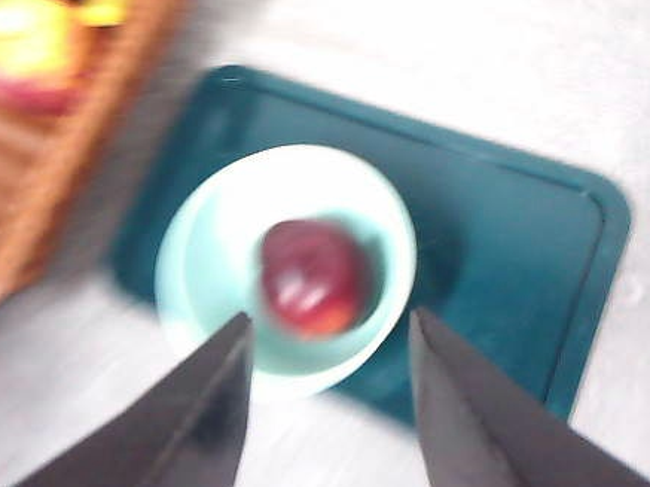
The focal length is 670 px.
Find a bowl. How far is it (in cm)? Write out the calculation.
Position in the image: (208, 259)
Edge pixels: (183, 204), (392, 330)
Span in the image = √((392 - 183)² + (330 - 204)²) = 244 px
Actual span ≈ 12.0 cm
Depth = focal length · actual span / span in the image = 670 · 12.0 / 244 = 33.0 cm
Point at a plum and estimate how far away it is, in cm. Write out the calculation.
Position in the image: (314, 270)
Edge pixels: (315, 219), (315, 337)
Span in the image = 337 - 219 = 118 px
Actual span ≈ 5.5 cm
Depth = focal length · actual span / span in the image = 670 · 5.5 / 118 = 31.2 cm
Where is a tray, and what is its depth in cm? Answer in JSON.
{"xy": [519, 230], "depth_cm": 35.5}
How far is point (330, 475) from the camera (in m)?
0.34
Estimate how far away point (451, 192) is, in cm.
37.1
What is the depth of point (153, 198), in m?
0.41
